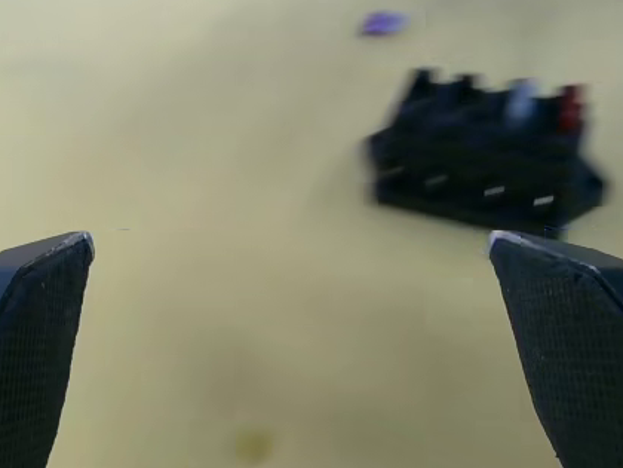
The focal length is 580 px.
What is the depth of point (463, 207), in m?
0.195
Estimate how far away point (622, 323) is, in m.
0.067
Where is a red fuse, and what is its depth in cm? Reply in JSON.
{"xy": [567, 104], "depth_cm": 18.3}
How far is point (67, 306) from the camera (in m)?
0.090
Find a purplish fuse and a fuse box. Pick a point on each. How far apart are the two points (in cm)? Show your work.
Purplish fuse: at (383, 23), depth ~ 30.2 cm
Fuse box: at (482, 156), depth ~ 18.6 cm
Gap across the image ~ 7.7 cm
Depth gap = 30.2 - 18.6 = 11.6 cm
Distance = sqrt(gap across the image**2 + depth gap**2) = sqrt(7.7**2 + 11.6**2) = 13.9 cm
